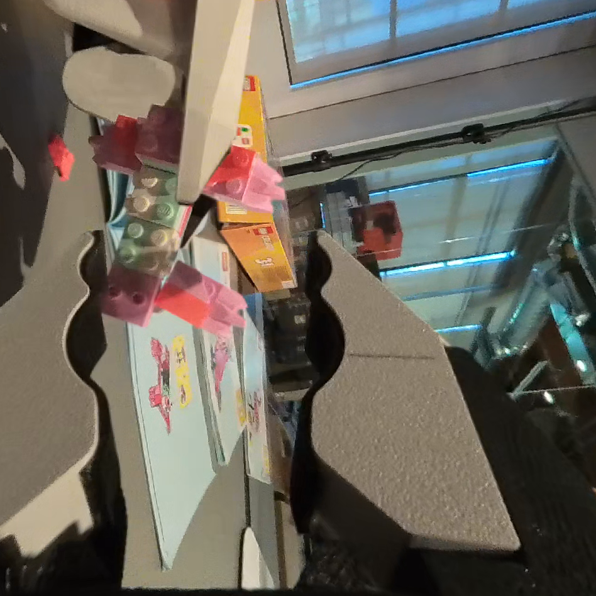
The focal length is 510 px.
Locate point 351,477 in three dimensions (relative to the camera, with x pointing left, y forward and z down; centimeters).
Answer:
(-0.6, 7.2, 2.4)

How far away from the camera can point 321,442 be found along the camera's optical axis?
0.077 m

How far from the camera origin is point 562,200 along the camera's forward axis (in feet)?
16.064

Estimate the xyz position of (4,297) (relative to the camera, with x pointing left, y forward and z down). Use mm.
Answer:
(107, 168, 0)

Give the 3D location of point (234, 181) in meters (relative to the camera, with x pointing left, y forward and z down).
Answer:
(0.021, 0.156, -0.037)

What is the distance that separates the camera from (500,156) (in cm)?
467.4

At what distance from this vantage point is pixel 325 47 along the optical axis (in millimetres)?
3486

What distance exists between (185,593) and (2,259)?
0.517 ft

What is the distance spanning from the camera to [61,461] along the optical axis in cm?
6.7

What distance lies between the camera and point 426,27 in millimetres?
3494

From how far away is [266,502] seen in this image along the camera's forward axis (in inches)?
23.86

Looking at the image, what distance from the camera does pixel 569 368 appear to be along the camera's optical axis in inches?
216.08

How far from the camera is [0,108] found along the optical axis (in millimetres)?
178
